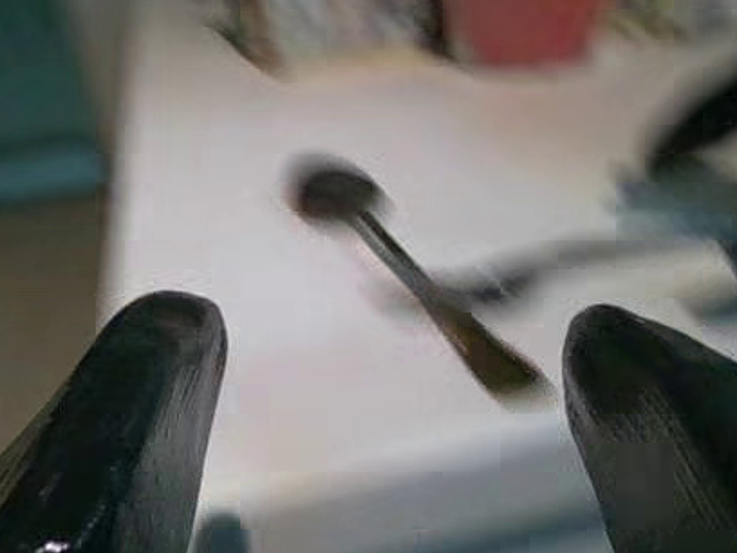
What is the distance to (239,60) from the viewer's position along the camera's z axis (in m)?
0.610

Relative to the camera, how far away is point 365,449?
0.205 metres

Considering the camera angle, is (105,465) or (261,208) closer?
(105,465)

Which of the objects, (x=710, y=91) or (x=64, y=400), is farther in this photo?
(x=710, y=91)

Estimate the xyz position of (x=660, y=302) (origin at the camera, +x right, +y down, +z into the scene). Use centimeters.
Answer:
(9.9, 0.9, 25.4)

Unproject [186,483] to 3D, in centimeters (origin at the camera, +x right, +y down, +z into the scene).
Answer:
(-2.2, 2.4, 8.5)

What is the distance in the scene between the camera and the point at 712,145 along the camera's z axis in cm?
27.8

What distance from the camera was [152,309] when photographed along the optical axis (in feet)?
0.300

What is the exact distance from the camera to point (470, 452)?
20.6 centimetres

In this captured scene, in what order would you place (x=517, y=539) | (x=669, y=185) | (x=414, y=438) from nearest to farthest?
(x=414, y=438) → (x=517, y=539) → (x=669, y=185)

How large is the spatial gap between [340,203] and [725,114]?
0.155 metres

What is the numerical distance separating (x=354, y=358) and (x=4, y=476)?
0.586 feet

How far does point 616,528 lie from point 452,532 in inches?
5.37

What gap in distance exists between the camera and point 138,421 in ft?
0.225

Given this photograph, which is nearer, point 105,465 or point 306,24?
point 105,465

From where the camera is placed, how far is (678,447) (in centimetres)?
7.3

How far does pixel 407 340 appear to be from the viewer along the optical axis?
246 mm

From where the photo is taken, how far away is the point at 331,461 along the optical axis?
20.2cm

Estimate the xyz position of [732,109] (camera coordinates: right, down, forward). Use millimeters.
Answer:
(133, -61, 271)

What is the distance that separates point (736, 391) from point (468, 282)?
19.8 cm

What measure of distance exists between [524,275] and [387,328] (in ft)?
0.193

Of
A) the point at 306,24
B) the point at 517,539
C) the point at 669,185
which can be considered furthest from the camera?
the point at 306,24

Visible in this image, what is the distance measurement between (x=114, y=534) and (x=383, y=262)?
23.4 centimetres
